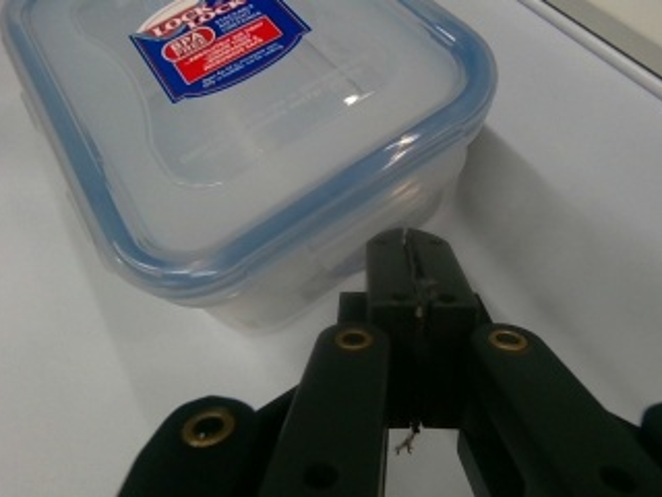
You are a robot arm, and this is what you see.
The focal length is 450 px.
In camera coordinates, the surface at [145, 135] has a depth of 10.0 cm.
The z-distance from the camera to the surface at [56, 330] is 13.9 cm.
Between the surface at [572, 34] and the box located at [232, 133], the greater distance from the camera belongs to the surface at [572, 34].
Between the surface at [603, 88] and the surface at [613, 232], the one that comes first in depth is the surface at [613, 232].
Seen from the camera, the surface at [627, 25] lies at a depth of 14.1 cm.
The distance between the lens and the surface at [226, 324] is 13.1 cm.
